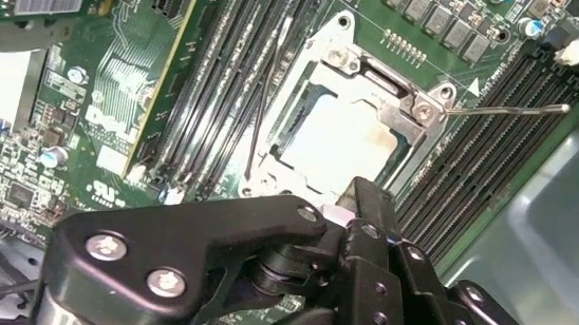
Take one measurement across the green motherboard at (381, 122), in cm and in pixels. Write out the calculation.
Real size ≈ 26.9 cm
Opposite edges: (31, 122), (576, 122)
Size in the image = 576 - 31 = 545 px
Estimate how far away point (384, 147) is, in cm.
20.2
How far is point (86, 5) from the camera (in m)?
0.16
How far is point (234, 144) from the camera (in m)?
0.21
